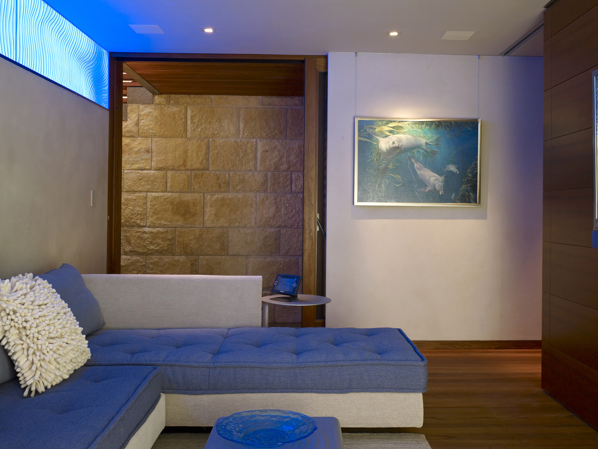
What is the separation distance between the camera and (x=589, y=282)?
2825 mm

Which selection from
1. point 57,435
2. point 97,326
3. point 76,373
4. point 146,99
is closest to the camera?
point 57,435

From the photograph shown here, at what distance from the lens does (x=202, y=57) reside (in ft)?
14.9

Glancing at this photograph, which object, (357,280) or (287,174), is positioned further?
(287,174)

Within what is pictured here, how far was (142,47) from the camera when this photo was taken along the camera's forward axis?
442 centimetres

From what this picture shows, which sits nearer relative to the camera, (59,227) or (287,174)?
(59,227)

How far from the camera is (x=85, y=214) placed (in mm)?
4043

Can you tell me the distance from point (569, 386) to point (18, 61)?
152 inches

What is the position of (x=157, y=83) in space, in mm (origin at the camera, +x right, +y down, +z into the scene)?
(-1487, -1481, 5380)

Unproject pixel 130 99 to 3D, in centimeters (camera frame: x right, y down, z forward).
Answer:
(-189, -141, 577)

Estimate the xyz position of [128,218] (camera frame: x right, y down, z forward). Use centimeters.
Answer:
(-194, -6, 583)

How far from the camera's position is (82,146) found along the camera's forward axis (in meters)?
3.93

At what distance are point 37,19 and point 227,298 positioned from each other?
2.21 m

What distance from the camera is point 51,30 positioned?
356cm

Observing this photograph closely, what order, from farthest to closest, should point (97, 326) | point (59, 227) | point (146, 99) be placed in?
point (146, 99) > point (59, 227) > point (97, 326)

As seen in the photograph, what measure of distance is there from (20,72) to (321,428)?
2.69 m

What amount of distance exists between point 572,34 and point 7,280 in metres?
3.37

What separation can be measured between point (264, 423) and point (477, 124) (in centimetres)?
353

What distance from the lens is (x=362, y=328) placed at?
12.8 ft

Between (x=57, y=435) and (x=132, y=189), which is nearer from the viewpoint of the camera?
(x=57, y=435)

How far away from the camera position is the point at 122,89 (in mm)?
4689

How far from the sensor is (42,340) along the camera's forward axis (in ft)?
7.00

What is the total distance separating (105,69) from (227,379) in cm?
321
